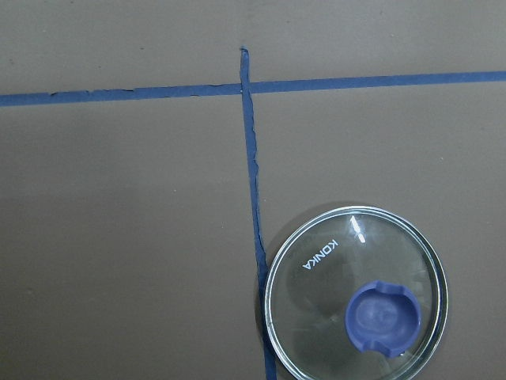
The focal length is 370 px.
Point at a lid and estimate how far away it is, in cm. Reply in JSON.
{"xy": [357, 293], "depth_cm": 28.0}
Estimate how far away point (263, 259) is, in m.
0.33
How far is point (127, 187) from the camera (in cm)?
31.7
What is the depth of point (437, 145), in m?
0.35
